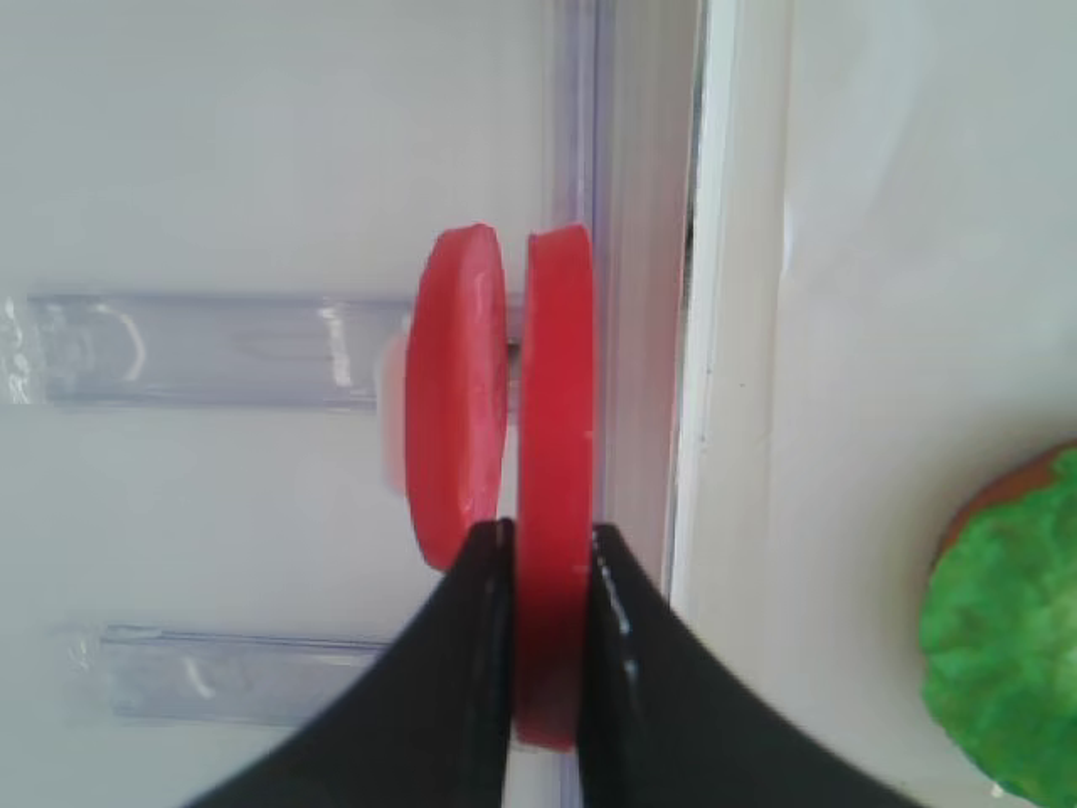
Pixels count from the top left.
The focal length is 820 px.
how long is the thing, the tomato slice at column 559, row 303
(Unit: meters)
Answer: 0.067
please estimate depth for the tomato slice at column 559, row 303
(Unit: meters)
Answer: 0.104
